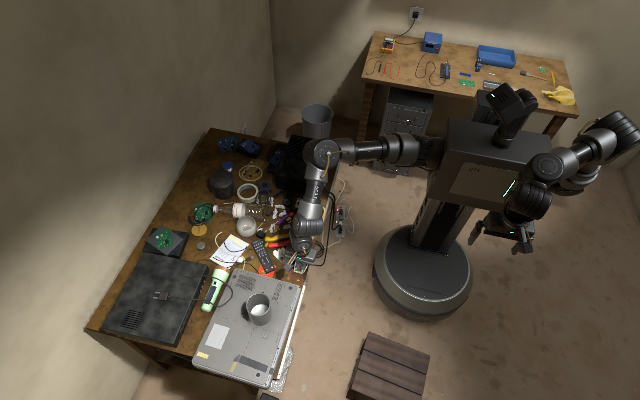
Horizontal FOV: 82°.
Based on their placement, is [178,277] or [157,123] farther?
[157,123]

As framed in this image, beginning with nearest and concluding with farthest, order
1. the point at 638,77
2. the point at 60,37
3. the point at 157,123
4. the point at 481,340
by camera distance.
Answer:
the point at 60,37
the point at 157,123
the point at 481,340
the point at 638,77

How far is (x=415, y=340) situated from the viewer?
2009mm

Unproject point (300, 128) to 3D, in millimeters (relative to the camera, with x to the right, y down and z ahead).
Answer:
(-160, -586, 3002)

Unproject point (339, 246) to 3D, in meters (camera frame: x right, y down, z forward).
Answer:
(0.125, 0.298, 2.347)

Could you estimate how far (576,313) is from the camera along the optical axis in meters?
2.139

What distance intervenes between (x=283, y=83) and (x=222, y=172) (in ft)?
5.246

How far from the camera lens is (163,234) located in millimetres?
1470

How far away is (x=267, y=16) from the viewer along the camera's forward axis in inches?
99.23

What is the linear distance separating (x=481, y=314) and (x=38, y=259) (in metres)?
2.100

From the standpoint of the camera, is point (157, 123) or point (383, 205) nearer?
point (157, 123)

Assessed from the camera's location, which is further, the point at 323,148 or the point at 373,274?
the point at 373,274

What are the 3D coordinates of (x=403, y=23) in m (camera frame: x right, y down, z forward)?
(0.545, -1.152, 2.390)

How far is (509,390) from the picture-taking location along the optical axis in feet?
6.155

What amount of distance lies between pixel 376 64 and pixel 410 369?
5.549ft

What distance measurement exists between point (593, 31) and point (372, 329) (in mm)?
2176

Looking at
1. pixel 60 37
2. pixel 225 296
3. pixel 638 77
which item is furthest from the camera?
pixel 638 77

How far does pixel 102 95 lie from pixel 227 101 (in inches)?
39.97

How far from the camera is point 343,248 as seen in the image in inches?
92.11

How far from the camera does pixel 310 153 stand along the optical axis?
44.85 inches

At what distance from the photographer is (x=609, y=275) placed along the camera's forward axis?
2.297 meters

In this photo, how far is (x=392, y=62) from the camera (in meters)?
2.247

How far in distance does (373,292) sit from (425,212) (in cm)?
64.0
